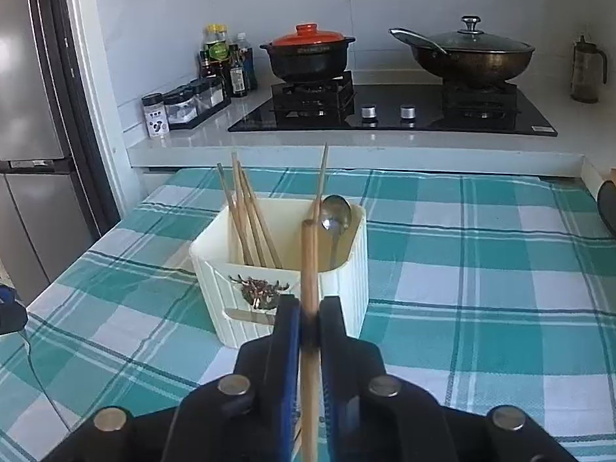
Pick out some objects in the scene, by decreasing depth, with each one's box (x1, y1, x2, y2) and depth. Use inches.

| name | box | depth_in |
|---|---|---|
| black gas stove | [228, 73, 557, 137] | 38.7 |
| black pot with orange lid | [260, 23, 354, 83] | 37.2 |
| metal spoon | [319, 195, 352, 269] | 17.0 |

